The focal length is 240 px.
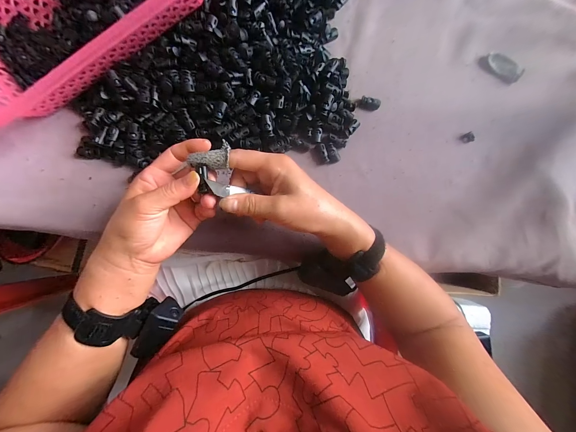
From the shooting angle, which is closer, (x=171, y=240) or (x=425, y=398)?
(x=425, y=398)

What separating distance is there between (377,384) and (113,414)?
0.20 meters

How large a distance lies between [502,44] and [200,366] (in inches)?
22.89

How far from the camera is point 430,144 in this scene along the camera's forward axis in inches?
14.07

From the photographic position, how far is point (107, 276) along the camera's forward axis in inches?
9.17

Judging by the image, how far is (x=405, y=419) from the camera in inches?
7.09

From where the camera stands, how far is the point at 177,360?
20.4 cm

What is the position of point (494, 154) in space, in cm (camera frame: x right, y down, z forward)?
(30.0, -9.0, 35.5)

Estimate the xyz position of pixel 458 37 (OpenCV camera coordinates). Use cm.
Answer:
(26.0, -27.1, 37.1)

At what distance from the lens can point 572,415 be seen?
103.1cm

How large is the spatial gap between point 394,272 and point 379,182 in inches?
5.19

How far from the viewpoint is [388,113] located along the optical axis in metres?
0.36

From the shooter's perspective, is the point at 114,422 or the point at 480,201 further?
the point at 480,201

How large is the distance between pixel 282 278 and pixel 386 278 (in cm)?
15.8

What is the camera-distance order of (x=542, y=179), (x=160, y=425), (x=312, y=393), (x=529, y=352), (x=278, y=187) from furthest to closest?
(x=529, y=352) → (x=542, y=179) → (x=278, y=187) → (x=312, y=393) → (x=160, y=425)

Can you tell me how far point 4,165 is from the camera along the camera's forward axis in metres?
0.31

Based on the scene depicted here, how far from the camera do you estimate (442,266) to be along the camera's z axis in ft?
1.13

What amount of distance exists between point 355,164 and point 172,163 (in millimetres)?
235

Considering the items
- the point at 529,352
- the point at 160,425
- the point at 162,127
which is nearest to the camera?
the point at 160,425

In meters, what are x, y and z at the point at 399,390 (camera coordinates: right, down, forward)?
(0.089, 0.139, 0.195)

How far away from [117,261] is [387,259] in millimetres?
275

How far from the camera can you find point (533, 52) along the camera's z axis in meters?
0.36

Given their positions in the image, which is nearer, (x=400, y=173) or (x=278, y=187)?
(x=278, y=187)
